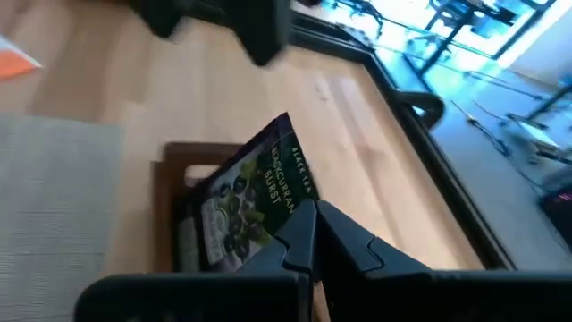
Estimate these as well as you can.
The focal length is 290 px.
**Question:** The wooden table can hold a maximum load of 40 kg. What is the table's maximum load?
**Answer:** 40 kg

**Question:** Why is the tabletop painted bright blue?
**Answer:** It isn't; it's light wood.

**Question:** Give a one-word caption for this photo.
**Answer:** Teatime

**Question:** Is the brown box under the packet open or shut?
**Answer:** The brown box is open, with a packet sticking out of it.

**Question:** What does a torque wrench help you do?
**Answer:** It helps you tighten a bolt or nut to a specific torque.

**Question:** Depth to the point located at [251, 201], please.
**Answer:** About 138 mm.

